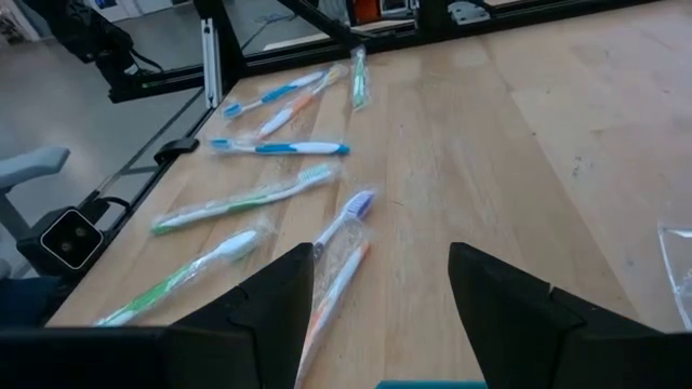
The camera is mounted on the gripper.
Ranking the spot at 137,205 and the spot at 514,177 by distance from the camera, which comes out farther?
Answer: The spot at 137,205.
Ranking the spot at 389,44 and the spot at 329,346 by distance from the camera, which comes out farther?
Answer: The spot at 389,44.
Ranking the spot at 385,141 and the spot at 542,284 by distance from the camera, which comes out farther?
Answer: The spot at 385,141.
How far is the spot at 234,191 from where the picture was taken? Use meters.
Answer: 0.368 m.
